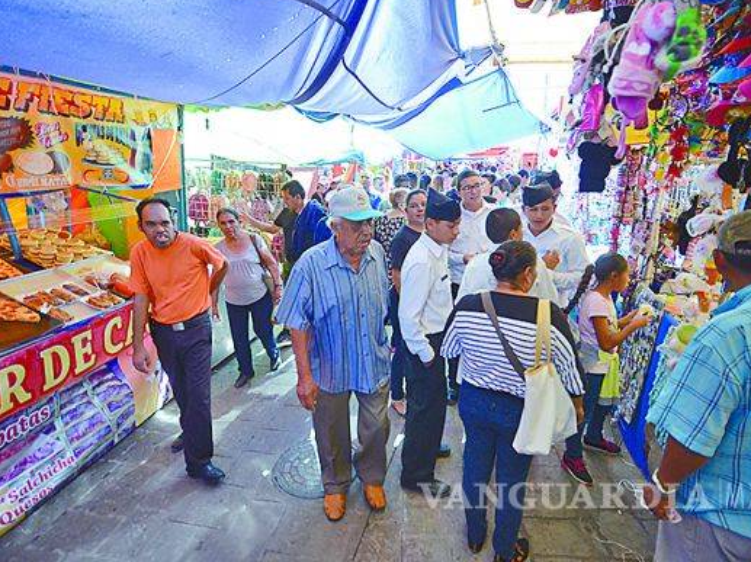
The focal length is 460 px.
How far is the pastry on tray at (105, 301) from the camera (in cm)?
335.4
